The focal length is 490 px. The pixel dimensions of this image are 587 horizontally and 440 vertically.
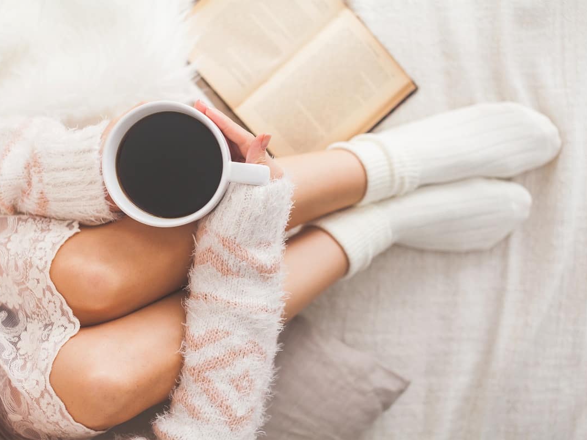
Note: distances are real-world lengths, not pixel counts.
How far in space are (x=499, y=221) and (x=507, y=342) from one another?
223 mm

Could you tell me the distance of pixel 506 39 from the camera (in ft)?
3.00

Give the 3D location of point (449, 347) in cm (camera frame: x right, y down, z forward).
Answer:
(29, 24, 91)

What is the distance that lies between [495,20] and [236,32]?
0.48 meters

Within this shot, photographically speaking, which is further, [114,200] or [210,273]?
[210,273]

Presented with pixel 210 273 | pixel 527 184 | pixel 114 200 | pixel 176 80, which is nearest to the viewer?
pixel 114 200

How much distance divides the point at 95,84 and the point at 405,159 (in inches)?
20.6

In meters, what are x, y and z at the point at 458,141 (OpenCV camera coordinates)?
(0.30, -0.14, 0.89)

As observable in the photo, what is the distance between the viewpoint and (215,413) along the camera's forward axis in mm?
617

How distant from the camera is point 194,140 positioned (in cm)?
55

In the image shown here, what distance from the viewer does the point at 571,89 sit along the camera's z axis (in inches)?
35.8

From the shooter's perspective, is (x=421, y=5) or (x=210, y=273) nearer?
(x=210, y=273)

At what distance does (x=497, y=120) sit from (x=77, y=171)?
2.41 ft

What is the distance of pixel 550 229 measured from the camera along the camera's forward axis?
0.92 meters

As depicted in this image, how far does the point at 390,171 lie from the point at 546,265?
0.35 m

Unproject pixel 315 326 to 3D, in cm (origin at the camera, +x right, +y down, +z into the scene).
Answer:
(4, 19, 87)

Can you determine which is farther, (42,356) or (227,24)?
(227,24)

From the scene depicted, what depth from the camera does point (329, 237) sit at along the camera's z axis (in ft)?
2.72

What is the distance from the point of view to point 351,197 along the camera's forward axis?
84cm

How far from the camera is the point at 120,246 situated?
62 centimetres

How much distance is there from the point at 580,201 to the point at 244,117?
25.2 inches

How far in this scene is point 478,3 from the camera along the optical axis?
0.92 m

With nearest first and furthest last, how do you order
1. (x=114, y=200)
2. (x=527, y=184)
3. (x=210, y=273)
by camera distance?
(x=114, y=200), (x=210, y=273), (x=527, y=184)
